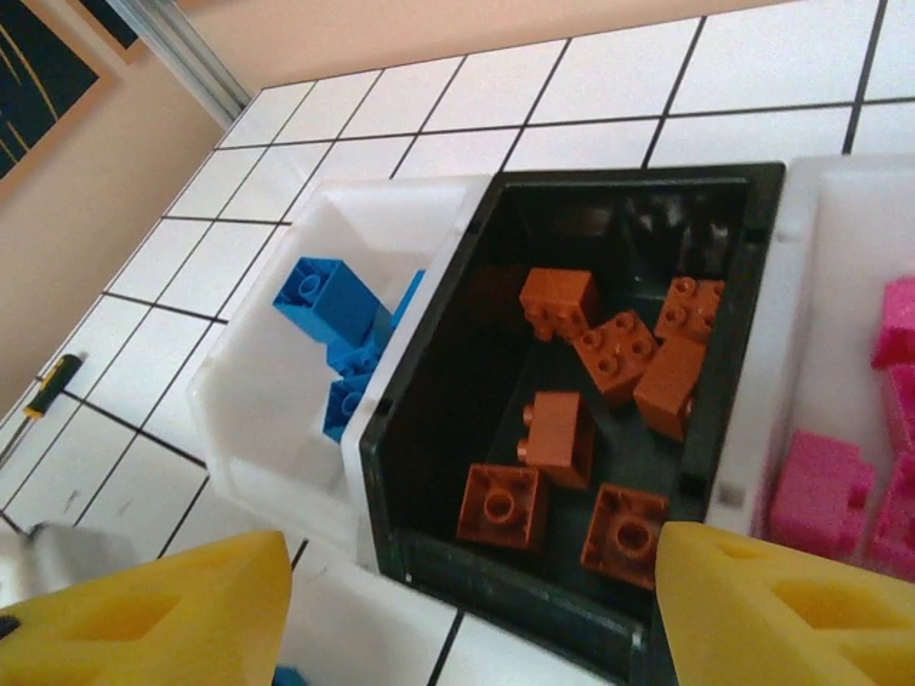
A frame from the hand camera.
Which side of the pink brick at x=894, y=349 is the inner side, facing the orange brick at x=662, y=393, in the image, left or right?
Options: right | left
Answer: left
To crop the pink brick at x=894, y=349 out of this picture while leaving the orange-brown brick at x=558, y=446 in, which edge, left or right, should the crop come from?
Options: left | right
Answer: right
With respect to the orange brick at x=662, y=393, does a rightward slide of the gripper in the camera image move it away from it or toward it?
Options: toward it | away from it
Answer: toward it
